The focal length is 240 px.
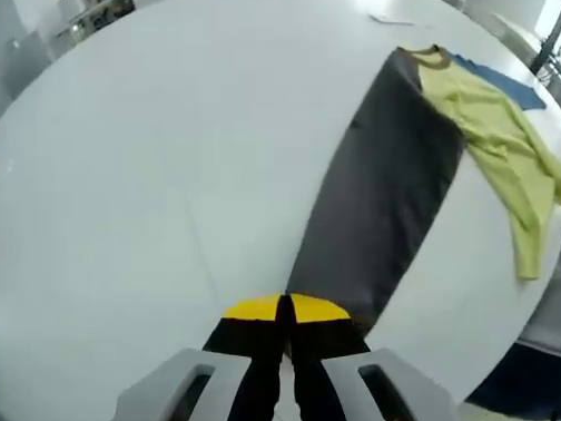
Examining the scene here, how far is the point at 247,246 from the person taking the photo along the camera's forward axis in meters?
0.189

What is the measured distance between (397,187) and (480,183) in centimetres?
12.6

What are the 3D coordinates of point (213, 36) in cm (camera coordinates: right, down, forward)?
(-12.4, -31.1, 32.7)

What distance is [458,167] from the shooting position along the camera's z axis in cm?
21.3

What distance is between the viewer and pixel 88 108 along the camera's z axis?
0.274m

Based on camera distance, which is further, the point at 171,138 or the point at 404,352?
the point at 171,138

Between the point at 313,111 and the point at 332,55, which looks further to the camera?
the point at 332,55

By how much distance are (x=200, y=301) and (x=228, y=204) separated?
0.283 feet

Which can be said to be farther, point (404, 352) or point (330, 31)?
point (330, 31)

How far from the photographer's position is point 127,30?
0.405 m

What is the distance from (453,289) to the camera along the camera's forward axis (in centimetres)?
16.6

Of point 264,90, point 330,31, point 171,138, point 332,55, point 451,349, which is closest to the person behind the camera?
point 451,349

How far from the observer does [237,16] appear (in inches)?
14.25

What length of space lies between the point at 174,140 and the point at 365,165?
7.98 inches

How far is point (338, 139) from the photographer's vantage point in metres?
0.227

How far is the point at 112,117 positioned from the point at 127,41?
0.318 meters

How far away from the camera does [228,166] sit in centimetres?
21.7

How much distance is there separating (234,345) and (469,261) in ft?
0.740

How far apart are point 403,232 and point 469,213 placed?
9.3 centimetres

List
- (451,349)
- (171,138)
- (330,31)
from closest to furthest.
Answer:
(451,349), (171,138), (330,31)

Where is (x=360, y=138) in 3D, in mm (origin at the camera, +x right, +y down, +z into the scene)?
(83, -74, 227)

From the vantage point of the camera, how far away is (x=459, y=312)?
0.156m

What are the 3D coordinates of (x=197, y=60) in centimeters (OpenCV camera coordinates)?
(-13.0, -22.8, 29.4)
